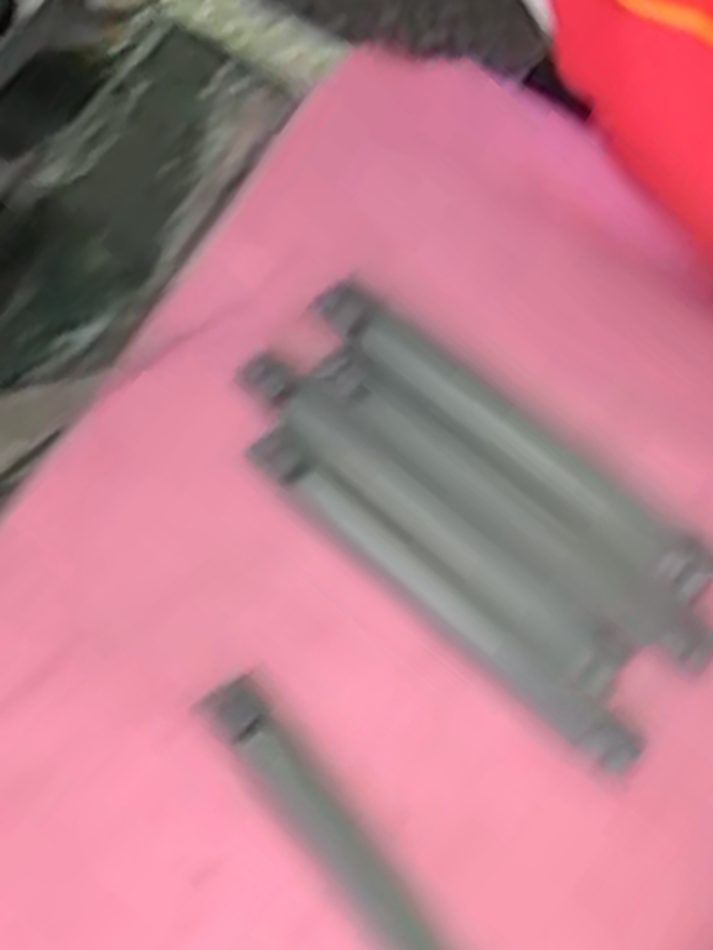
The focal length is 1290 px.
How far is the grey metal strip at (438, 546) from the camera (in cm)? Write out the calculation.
Edge pixels: (252, 358), (616, 674)
Actual span ≈ 14.5 cm
Span in the image = √((616 − 252)² + (674 − 358)²) = 482 px
Depth = focal length × actual span / span in the image = 1290 × 14.5 / 482 = 38.8 cm
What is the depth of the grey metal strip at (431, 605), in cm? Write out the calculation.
Edge pixels: (256, 441), (630, 761)
Actual span ≈ 14.6 cm
Span in the image = √((630 − 256)² + (761 − 441)²) = 492 px
Depth = focal length × actual span / span in the image = 1290 × 14.6 / 492 = 38.3 cm
